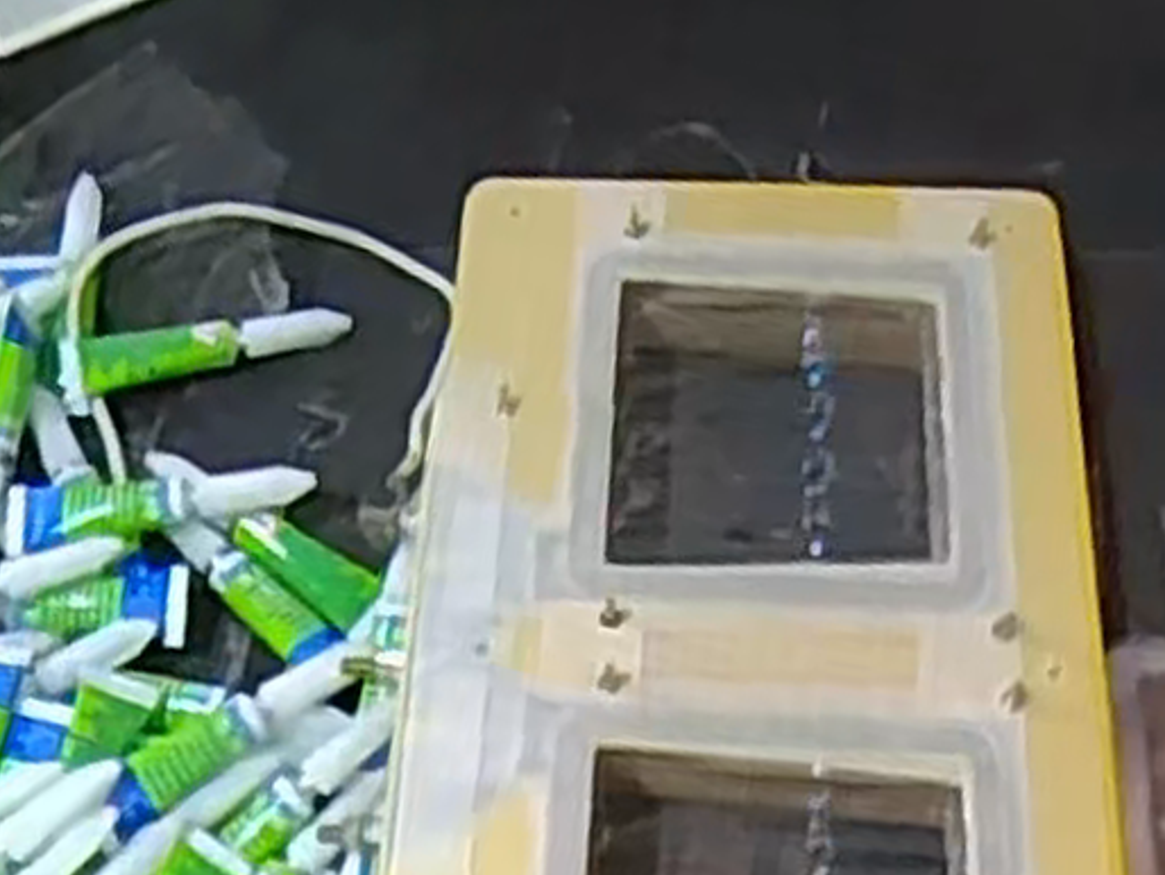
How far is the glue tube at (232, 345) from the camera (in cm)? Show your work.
Opposite edges: (80, 367), (351, 333)
True size: about 8.0 cm
Size in the image = sqrt((351 - 80)^2 + (367 - 333)^2) = 273 px
Focal length: about 1820 px
Distance = focal length * true size / size in the image = 1820 * 8.0 / 273 = 53.3 cm
